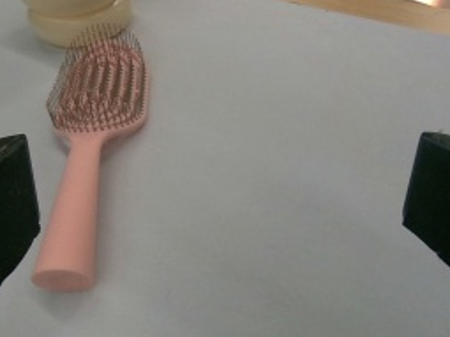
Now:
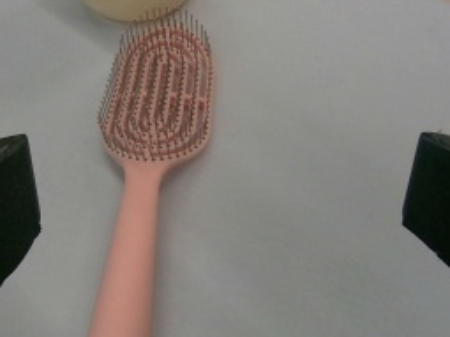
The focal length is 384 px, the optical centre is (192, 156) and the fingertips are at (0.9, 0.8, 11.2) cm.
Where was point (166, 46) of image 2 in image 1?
[106, 56]
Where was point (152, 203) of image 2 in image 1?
[94, 161]
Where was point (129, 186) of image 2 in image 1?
[73, 151]
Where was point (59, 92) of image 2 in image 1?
[14, 101]
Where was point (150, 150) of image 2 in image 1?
[93, 125]
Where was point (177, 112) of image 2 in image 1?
[116, 99]
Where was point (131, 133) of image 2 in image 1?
[76, 116]
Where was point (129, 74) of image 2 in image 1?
[74, 79]
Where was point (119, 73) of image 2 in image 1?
[64, 77]
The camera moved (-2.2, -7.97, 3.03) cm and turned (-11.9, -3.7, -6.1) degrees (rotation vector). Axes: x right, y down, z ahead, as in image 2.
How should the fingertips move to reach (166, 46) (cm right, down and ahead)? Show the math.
Same point in image 1: (106, 56)
Lens distortion: small
With the camera's turn undone = (106, 56) rotated by (11.9, 3.7, 6.1) degrees = (142, -42)
Shift in y = -42 − 46 = -88 px
Pixels from centre = -42 − 156 = -198 px
Depth = (focal length × move down − pixels from centre × move ahead) / shift = (384 × (-7.97) − (-198) × 3.03) / (-88) = (-3060.48 − (-599.94)) / (-88) = -2460.54 / (-88) = 28.0 cm
Right of the camera = (x − centre x) × depth / focal length = (166 − 192) × 28.0 / 384 = -1.9 cm
Down from the camera = (y − centre y) × depth / focal length = (46 − 156) × 28.0 / 384 = -8.0 cm
Offset = (right, down, depth) − fingertips = (-1.9, -8.0, 28.0) − (0.9, 0.8, 11.2) = (-2.8, -8.8, 16.8) cm
Between the fingers? no
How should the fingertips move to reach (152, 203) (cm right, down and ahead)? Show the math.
Same point in image 1: (94, 161)
Lens distortion: small
With the camera's turn undone = (94, 161) rotated by (11.9, 3.7, 6.1) degrees = (123, 72)
Shift in y = 72 − 203 = -131 px
Pixels from centre = 72 − 156 = -84 px
Depth = (focal length × move down − pixels from centre × move ahead) / shift = (384 × (-7.97) − (-84) × 3.03) / (-131) = (-3060.48 − (-254.52)) / (-131) = -2805.96 / (-131) = 21.4 cm
Right of the camera = (x − centre x) × depth / focal length = (152 − 192) × 21.4 / 384 = -2.2 cm
Down from the camera = (y − centre y) × depth / focal length = (203 − 156) × 21.4 / 384 = 2.6 cm
Offset = (right, down, depth) − fingertips = (-2.2, 2.6, 21.4) − (0.9, 0.8, 11.2) = (-3.1, 1.8, 10.2) cm
Between the fingers? no
